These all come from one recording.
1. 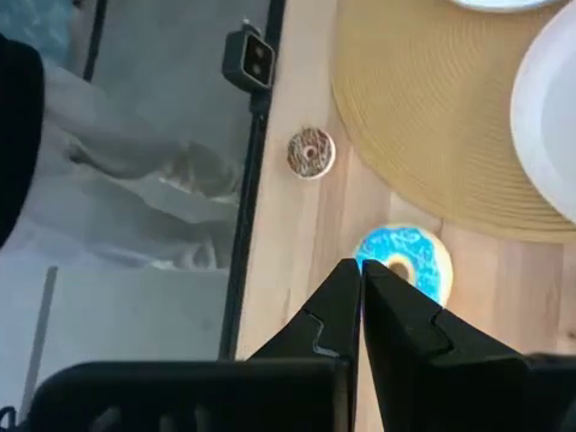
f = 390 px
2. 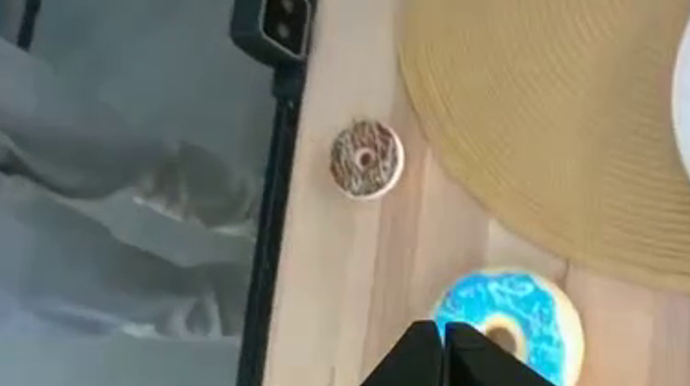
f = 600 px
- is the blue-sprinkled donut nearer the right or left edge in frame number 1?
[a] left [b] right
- b
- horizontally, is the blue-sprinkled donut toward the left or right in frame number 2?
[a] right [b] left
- a
